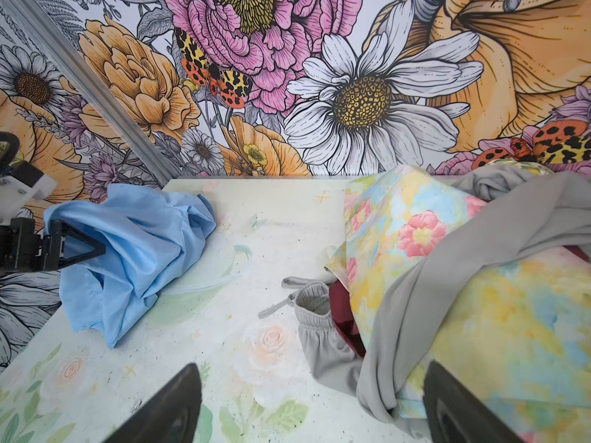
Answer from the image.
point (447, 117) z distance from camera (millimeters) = 381
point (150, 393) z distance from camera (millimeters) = 369
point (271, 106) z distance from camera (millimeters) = 503
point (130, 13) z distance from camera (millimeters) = 487
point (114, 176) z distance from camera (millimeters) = 709
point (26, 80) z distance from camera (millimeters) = 569
